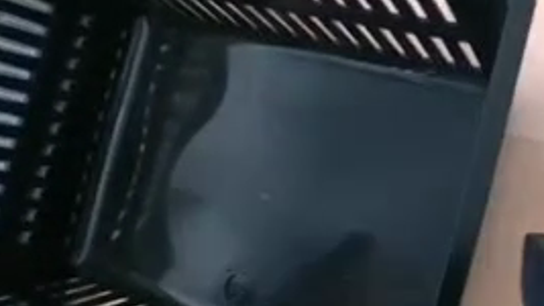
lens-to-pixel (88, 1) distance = 219 mm
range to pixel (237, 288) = 205 mm
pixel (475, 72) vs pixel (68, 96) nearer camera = pixel (475, 72)
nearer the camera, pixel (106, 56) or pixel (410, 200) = pixel (410, 200)
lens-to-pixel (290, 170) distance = 200 mm
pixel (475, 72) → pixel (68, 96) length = 129 mm
